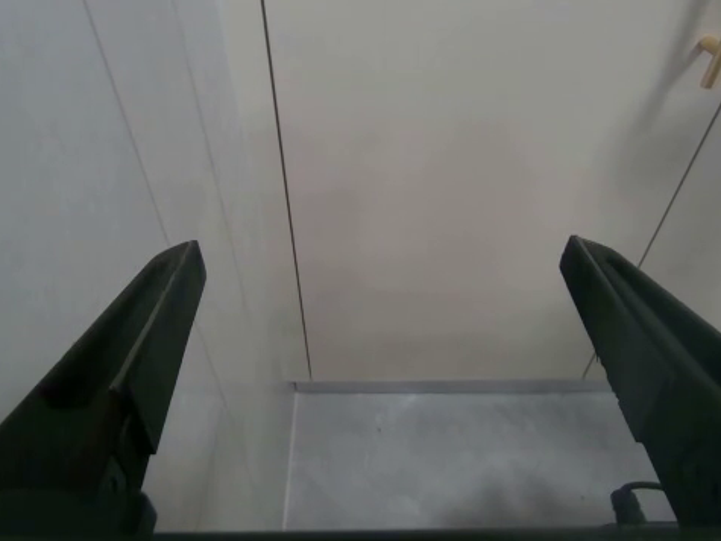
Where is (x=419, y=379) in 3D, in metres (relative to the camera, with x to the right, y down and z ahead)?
(0.084, 0.155, 0.709)

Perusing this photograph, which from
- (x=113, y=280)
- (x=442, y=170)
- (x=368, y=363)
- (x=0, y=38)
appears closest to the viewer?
(x=0, y=38)

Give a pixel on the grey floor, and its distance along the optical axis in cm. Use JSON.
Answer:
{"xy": [442, 452], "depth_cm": 74.7}

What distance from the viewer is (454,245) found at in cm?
53.1

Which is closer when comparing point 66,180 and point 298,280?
point 66,180

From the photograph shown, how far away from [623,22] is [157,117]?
355 mm

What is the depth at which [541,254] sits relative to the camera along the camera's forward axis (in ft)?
1.80

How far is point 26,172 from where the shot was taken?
0.15 meters

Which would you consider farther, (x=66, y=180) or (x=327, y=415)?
(x=327, y=415)

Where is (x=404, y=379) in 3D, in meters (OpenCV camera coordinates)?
(0.062, 0.156, 0.713)

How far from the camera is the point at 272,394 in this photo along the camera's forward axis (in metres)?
0.58

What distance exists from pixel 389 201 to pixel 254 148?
0.454 ft

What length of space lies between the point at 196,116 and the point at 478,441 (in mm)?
647

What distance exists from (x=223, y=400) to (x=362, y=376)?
333 mm

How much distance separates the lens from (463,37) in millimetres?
386

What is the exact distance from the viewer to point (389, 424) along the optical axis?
0.77 m

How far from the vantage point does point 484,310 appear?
1.990 feet

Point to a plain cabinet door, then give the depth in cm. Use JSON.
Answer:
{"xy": [474, 178], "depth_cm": 47.6}

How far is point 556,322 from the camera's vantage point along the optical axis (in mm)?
630
